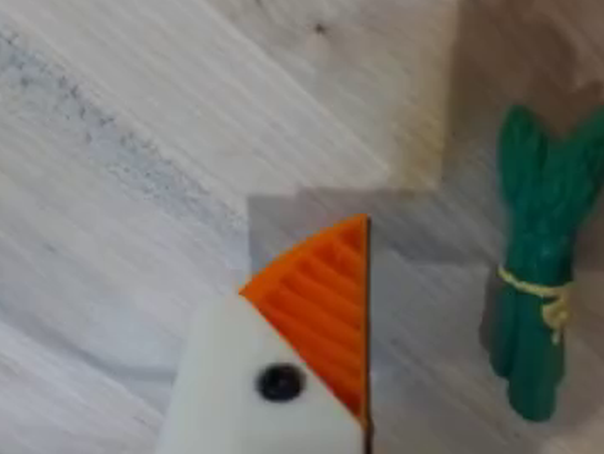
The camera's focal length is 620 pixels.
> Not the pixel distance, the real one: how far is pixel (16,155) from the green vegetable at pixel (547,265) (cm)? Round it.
17 centimeters
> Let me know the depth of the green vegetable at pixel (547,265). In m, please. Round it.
0.18 meters
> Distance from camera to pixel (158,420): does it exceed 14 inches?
no
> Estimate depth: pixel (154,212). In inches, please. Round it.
8 inches
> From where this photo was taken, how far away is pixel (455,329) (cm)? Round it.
21 centimeters
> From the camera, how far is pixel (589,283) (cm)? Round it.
20 centimeters
